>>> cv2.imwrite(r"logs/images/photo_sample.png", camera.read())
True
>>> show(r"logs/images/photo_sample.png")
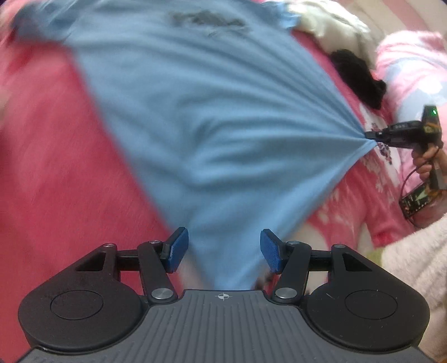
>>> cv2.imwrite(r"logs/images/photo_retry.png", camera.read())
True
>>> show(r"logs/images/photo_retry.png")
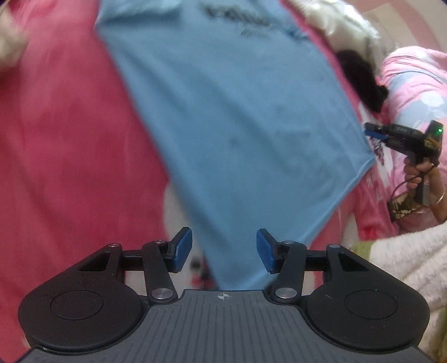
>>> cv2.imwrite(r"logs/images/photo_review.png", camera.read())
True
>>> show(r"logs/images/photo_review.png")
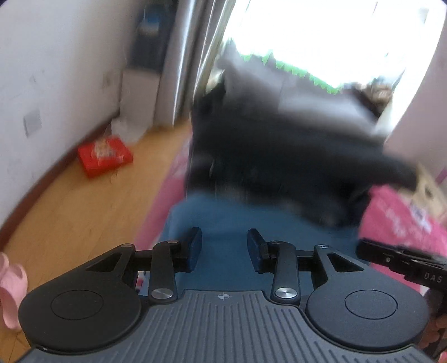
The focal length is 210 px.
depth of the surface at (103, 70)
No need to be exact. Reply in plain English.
The estimated depth of the surface at (103, 70) from the camera is 64 centimeters.
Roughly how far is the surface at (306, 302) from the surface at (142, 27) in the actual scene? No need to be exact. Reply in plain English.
The distance from the surface at (306, 302) to the surface at (142, 27) is 108 centimeters.
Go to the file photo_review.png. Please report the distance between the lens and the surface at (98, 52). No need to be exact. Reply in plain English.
The surface at (98, 52) is at a depth of 56 centimeters.
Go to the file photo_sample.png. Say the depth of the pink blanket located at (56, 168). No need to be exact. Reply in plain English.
As far as I can tell, the pink blanket located at (56, 168) is 14 centimeters from the camera.
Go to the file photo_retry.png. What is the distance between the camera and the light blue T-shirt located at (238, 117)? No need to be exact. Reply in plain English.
The camera is separated from the light blue T-shirt located at (238, 117) by 22 centimeters.
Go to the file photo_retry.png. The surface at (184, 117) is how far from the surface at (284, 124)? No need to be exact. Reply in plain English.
distance from the surface at (284, 124) to the surface at (184, 117) is roughly 14 centimeters
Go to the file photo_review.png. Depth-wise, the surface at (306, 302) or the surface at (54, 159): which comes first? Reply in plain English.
Between the surface at (306, 302) and the surface at (54, 159), the one more in the foreground is the surface at (306, 302).
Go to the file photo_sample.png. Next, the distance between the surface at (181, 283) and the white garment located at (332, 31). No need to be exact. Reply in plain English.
The 3D distance between the surface at (181, 283) and the white garment located at (332, 31) comes to 67 centimeters.
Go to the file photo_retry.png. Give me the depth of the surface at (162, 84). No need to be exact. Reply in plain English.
The surface at (162, 84) appears at a camera distance of 18 centimeters.
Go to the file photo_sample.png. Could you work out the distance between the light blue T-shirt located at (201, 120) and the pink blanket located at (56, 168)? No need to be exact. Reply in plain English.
The distance from the light blue T-shirt located at (201, 120) to the pink blanket located at (56, 168) is 15 centimeters.
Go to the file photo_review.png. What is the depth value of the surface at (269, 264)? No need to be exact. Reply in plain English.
The estimated depth of the surface at (269, 264) from the camera is 10 centimeters.
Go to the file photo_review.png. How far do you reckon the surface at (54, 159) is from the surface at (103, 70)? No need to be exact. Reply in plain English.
The surface at (54, 159) and the surface at (103, 70) are 39 centimeters apart.
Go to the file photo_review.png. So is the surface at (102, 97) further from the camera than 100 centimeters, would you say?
No.
